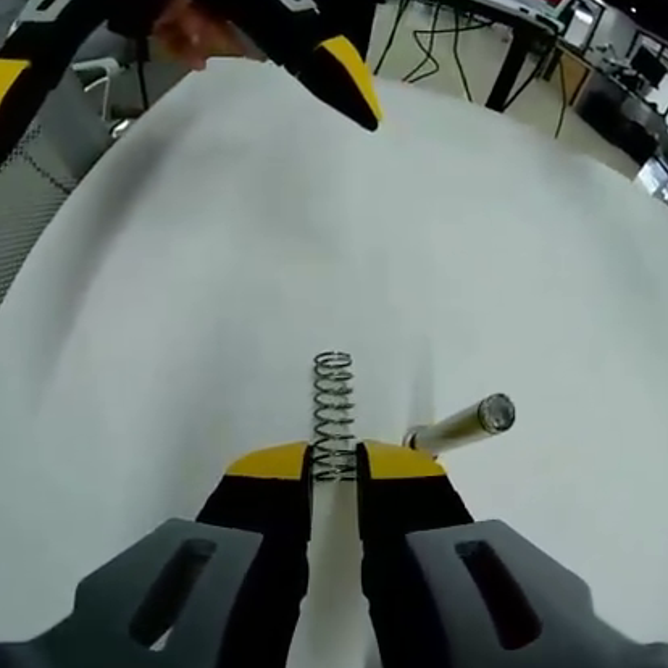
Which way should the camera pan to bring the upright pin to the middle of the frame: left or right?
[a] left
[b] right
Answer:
[b] right
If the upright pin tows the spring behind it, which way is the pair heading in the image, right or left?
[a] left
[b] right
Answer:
[b] right
